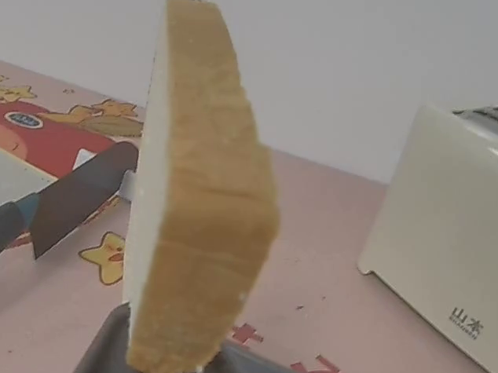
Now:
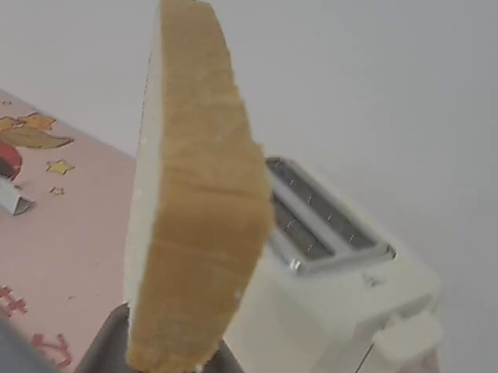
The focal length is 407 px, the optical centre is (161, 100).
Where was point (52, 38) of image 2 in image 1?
[131, 8]
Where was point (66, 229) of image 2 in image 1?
hidden
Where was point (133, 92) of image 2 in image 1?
[249, 62]
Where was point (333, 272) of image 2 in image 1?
out of view
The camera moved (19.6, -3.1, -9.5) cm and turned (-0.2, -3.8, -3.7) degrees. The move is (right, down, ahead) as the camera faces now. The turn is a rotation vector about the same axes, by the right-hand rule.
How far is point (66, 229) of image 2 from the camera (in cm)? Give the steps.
Same point in image 1: hidden, so can't triangulate
Depth by eye ~ 45.6 cm
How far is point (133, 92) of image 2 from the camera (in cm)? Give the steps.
Same point in image 1: (249, 62)
Lens distortion: small
Without the rotation = (249, 62) rotated by (0.2, 3.8, 3.7) degrees = (280, 67)
Disparity in x = 280 - 133 = 147 px
Pixels from centre = 280 - 161 = 119 px
Depth = (focal length * move right - pixels from centre * move ahead) / disparity = (407 * 19.6 - 119 * (-9.5)) / 147 = (7977.2 - (-1130.5)) / 147 = 9107.7 / 147 = 62.0 cm
